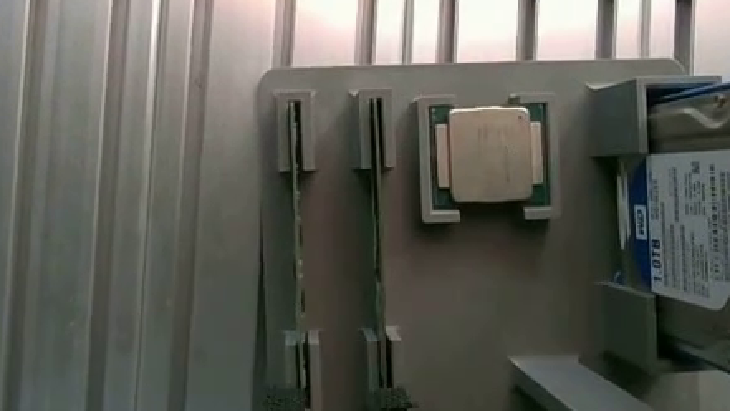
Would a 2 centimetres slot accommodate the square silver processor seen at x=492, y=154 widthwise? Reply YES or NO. NO
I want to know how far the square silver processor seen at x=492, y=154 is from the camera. 29.7 centimetres
